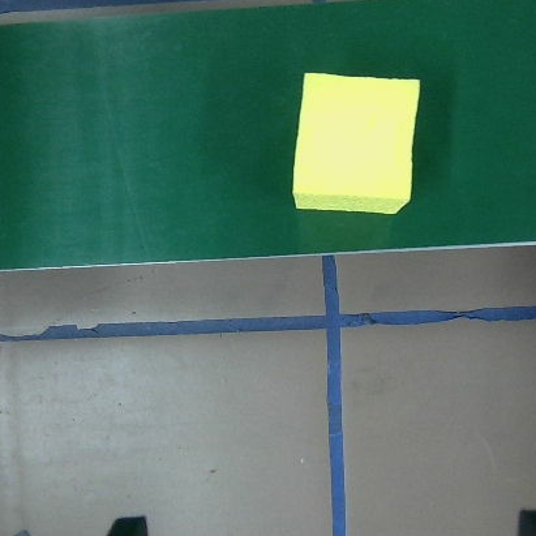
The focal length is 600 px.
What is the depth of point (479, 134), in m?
0.366
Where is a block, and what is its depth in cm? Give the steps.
Pixel: (352, 166)
Opposite edges: (351, 210), (360, 77)
Size in pixels = √((360 − 351)² + (210 − 77)²) = 133 px
Physical size ≈ 7.3 cm
Distance from the camera = focal length × physical size ÷ size in pixels = 600 × 7.3 ÷ 133 = 32.9 cm
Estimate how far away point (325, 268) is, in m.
0.453
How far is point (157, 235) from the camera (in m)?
0.378
